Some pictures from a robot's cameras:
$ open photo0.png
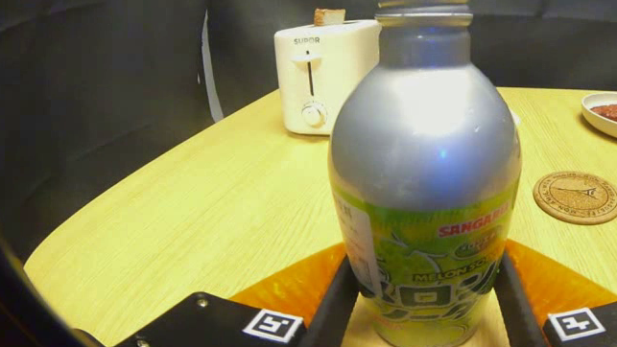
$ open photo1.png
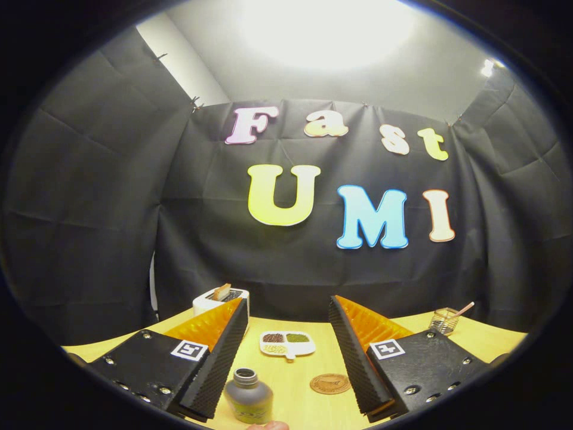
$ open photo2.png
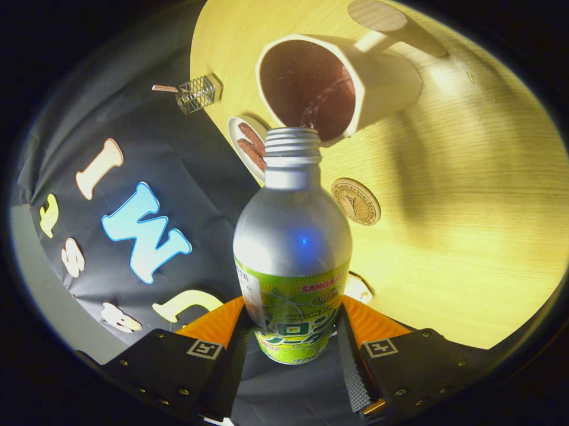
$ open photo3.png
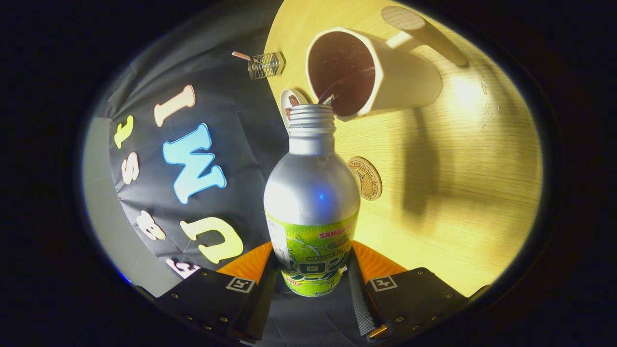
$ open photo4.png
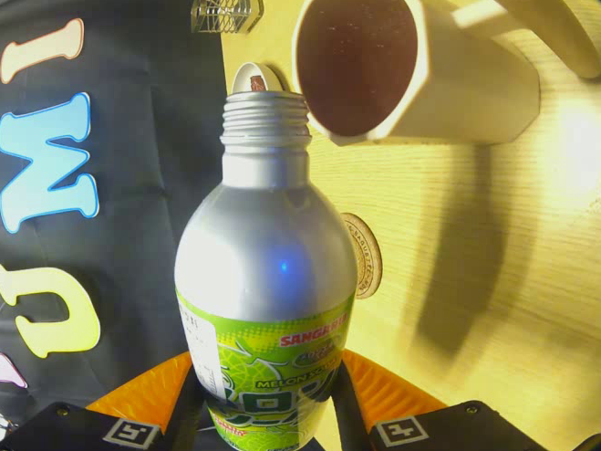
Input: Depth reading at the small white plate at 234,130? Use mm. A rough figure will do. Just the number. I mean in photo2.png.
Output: 463
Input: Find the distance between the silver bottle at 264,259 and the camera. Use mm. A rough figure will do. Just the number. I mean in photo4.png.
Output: 78
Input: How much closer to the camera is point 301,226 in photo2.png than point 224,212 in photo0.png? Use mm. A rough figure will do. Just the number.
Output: 249
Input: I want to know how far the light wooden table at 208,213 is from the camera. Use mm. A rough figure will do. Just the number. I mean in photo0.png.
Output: 335
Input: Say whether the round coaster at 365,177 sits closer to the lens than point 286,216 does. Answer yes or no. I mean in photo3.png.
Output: No
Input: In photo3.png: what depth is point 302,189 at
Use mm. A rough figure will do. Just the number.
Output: 80
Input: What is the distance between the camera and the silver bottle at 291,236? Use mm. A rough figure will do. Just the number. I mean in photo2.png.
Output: 79
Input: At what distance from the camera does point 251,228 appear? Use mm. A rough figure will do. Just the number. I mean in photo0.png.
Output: 297
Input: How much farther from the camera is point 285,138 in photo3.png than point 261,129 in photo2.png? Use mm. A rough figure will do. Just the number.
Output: 347
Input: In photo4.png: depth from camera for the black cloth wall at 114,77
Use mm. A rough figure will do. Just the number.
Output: 554
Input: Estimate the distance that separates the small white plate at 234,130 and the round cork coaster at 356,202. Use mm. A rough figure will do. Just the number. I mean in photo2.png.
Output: 378
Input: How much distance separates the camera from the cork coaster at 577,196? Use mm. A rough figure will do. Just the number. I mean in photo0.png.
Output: 204
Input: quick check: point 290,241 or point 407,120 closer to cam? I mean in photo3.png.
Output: point 290,241
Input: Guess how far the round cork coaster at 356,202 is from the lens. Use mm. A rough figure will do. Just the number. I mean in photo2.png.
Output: 303
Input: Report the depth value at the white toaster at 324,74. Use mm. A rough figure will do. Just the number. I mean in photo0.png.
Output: 374
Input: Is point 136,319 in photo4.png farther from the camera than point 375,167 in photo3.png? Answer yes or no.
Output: Yes
